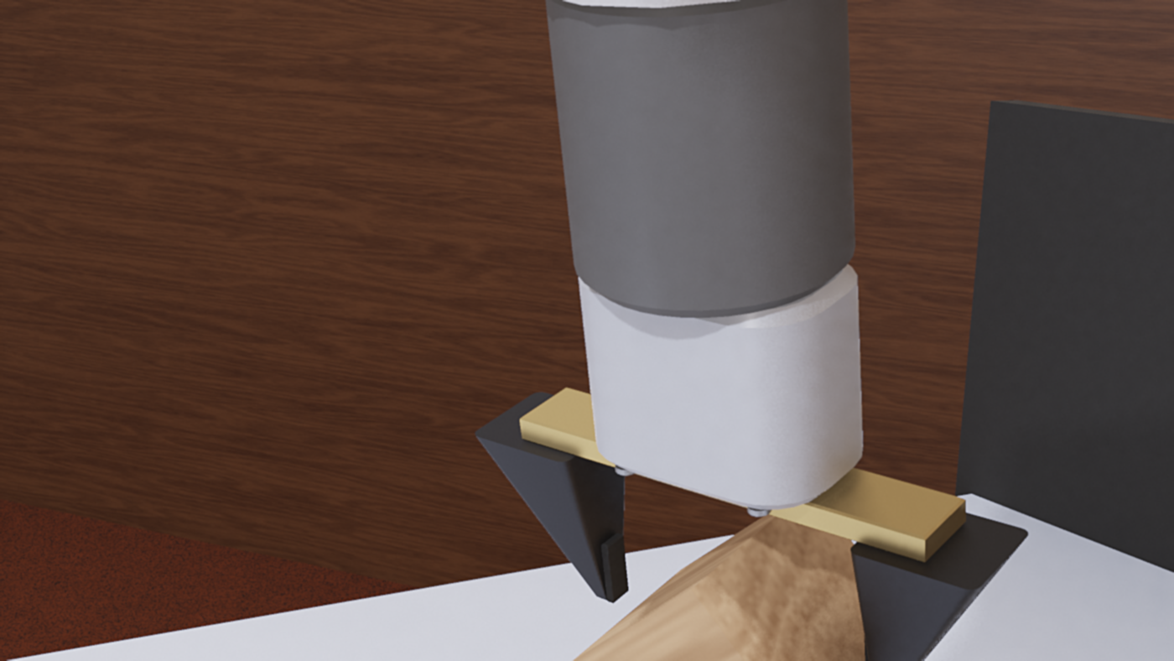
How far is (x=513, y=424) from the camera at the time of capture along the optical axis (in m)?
0.407

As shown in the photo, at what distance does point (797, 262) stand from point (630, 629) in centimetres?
9.9

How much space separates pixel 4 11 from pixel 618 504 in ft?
10.978

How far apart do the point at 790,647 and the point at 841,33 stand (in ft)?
0.429

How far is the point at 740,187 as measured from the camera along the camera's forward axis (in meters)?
0.316

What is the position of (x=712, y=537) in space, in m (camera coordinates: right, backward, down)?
(0.218, -3.020, 0.360)

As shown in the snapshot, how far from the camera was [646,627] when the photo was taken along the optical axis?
37.5 centimetres

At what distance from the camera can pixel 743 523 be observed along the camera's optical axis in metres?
2.991

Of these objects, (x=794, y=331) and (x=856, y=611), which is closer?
(x=794, y=331)

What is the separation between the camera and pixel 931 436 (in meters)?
2.824

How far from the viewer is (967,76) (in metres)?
2.699

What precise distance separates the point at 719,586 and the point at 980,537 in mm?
56

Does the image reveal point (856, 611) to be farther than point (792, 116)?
Yes

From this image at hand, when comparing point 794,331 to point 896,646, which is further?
point 896,646

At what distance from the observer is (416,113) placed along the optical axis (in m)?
3.117

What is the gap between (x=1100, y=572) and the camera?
809 millimetres

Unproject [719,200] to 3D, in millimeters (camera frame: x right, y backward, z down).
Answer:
(24, -317, -24)

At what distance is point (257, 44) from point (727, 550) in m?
2.974

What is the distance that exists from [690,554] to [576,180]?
0.497 m

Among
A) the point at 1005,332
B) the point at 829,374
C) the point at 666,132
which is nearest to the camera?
the point at 666,132

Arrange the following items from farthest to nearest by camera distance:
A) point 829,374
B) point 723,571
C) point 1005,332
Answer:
point 1005,332 → point 723,571 → point 829,374

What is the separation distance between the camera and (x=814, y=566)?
0.383m

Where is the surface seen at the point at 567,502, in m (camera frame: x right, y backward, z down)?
(-0.005, -0.396, 0.039)
